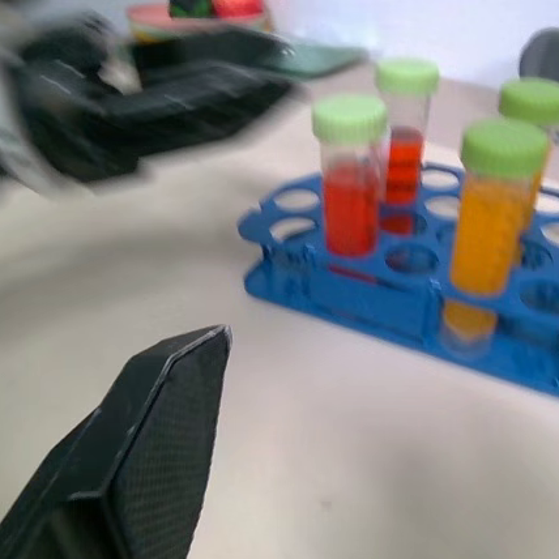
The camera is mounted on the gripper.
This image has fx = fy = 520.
Q: Which is nearer in depth, the green cap at <507, 149> or the blue rack? Answer in a sentence.
A: Comparing the green cap at <507, 149> with the blue rack, the nearer to the camera is the green cap.
Q: To grasp the green cap at <507, 149>, what opening width is needed? Answer in a sentence.
A: The green cap at <507, 149> is roughly 3.3 cm across.
